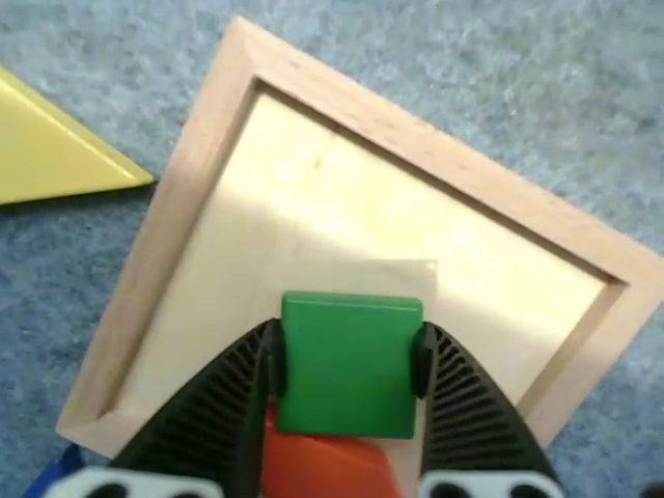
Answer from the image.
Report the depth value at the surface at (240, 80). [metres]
0.105 metres or so.

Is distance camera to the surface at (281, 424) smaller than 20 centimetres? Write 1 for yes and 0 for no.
1

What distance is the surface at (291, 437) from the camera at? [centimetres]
Estimated at 12.3 centimetres.

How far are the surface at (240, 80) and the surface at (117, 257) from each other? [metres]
That's roughly 0.058 metres.

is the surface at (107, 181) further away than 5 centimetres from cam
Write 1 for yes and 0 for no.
1

